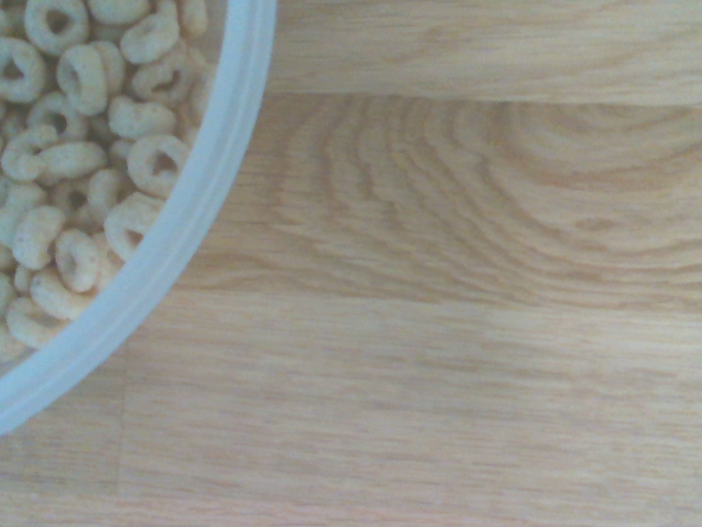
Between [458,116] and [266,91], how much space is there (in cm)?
4.9

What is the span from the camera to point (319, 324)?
0.210 meters

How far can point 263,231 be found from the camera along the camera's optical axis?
8.37 inches

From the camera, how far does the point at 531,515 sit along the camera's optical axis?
206 millimetres

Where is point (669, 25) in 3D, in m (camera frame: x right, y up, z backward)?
(0.080, 0.060, -0.214)

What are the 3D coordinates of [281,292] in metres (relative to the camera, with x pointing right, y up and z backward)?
(-0.017, -0.007, -0.211)

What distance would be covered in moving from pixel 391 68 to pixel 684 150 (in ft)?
0.249

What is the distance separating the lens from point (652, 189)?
0.694 feet

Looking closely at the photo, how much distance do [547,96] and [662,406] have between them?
82 millimetres

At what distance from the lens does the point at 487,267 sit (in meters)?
0.210

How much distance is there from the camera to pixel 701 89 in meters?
0.213

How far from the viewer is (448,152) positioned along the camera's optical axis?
21.3 centimetres

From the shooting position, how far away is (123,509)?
20.7cm

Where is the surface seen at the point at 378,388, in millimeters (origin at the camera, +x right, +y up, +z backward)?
(7, -31, -208)

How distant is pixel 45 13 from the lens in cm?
19.6

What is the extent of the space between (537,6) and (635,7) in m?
0.025

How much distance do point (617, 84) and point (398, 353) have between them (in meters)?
0.087

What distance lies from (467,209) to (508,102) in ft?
0.095
